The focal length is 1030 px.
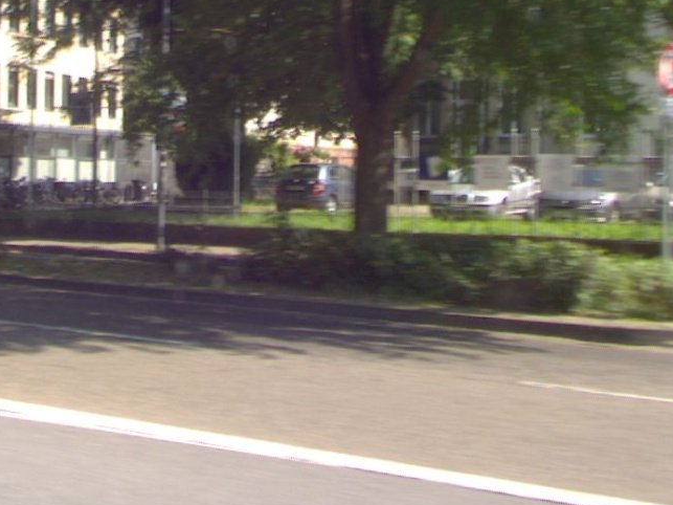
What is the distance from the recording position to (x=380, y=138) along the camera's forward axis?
1477 centimetres

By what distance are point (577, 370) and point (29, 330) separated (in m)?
5.25

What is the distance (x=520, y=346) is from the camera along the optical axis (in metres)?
11.1

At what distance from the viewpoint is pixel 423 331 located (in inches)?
470

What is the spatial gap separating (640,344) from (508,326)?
135cm

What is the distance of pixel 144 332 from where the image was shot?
10.6 m

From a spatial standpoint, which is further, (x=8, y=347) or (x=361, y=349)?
(x=361, y=349)

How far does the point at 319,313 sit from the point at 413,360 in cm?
341

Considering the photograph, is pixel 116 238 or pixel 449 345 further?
pixel 116 238

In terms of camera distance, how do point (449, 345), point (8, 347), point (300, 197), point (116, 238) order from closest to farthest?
point (8, 347) < point (449, 345) < point (116, 238) < point (300, 197)

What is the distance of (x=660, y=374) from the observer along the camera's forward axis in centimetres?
965

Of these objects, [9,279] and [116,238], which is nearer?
[9,279]

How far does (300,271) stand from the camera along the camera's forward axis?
14.3 meters

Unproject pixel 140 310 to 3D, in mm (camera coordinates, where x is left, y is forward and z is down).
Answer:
(2391, 12417, 687)

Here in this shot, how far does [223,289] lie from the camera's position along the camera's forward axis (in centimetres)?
1412

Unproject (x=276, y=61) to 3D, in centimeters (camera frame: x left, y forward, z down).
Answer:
(92, 1557, -279)

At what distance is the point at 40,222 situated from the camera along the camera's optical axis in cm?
2529

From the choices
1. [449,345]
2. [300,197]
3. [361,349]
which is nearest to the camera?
[361,349]

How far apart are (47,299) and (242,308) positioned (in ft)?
8.66

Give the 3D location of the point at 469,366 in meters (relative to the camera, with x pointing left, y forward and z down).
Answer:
(-1.12, 9.55, 0.95)

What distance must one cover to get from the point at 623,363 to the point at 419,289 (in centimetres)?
361

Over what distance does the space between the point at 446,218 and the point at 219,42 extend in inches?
424

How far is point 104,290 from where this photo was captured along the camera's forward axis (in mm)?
14393
